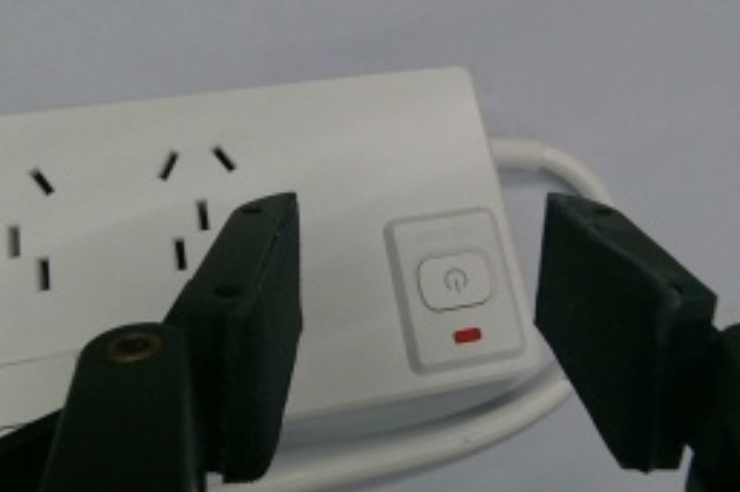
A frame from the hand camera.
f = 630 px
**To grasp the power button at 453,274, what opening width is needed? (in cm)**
Probably around 1.7 centimeters.

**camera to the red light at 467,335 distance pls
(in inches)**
Approximately 5.9 inches.

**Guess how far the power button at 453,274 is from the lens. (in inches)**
Around 6.1 inches.

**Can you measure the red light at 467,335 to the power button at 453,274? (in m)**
roughly 0.015 meters

